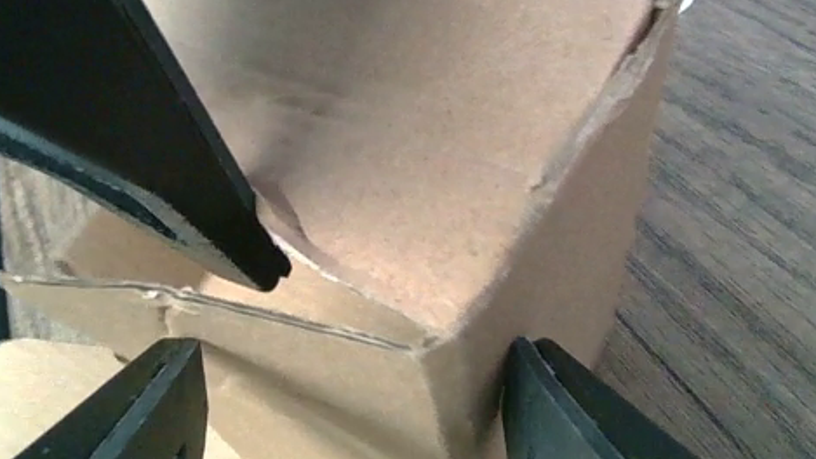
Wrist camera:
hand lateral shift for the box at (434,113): right by 11 millimetres
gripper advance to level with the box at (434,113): 13 millimetres
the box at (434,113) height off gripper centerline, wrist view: up by 35 millimetres
